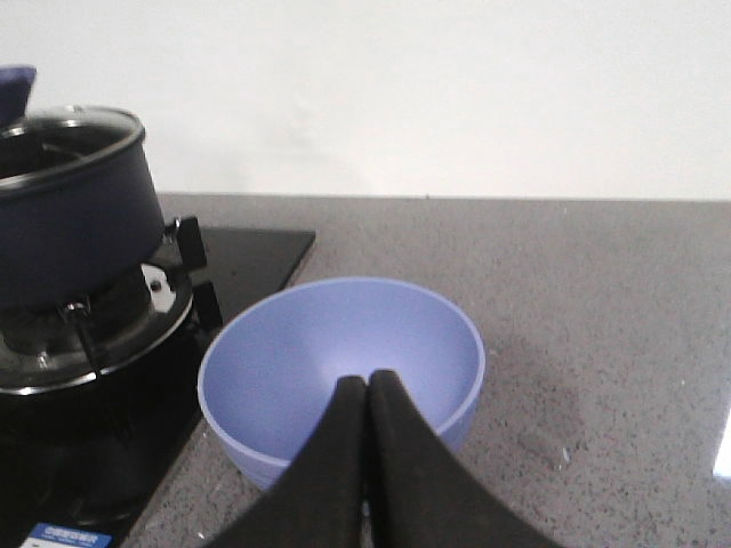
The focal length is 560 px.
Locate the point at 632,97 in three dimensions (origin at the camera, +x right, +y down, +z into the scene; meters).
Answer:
(0.259, -0.162, 0.556)

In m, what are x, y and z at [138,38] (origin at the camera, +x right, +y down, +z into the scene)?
(-0.256, -0.248, 0.625)

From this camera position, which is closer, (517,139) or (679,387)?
(679,387)

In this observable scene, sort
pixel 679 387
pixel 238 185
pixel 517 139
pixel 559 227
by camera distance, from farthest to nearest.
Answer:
1. pixel 238 185
2. pixel 517 139
3. pixel 559 227
4. pixel 679 387

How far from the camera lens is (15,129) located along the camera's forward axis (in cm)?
39.3

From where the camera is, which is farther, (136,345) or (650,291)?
(650,291)

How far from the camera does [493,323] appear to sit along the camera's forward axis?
427 millimetres

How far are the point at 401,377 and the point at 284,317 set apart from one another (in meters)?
0.08

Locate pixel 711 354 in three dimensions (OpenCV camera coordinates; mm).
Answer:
(229, 62, 379)

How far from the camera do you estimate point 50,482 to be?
0.32 metres

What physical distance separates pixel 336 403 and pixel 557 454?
0.26 meters

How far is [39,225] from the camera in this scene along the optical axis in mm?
341

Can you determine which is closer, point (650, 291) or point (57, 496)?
point (57, 496)

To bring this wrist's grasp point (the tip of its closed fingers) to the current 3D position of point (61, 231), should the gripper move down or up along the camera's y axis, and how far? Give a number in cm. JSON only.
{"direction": "up", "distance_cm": 5.1}

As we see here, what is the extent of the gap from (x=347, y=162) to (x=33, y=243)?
1.205 ft

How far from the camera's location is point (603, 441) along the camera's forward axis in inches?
12.66

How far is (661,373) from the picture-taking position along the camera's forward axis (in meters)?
0.37

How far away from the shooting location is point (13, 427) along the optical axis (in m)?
0.36

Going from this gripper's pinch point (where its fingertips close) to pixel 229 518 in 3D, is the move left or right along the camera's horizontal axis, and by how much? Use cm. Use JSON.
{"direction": "left", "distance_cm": 7.5}

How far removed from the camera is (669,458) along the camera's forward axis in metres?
0.31

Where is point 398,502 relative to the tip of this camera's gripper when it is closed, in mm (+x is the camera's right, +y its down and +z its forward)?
(3, -2, -48)

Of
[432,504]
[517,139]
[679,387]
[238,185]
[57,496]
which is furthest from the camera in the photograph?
[238,185]

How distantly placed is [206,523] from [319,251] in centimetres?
29.4

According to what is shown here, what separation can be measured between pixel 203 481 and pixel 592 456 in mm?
219

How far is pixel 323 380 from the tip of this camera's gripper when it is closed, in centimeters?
24.1

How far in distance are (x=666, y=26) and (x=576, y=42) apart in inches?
3.09

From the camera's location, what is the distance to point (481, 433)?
1.094 ft
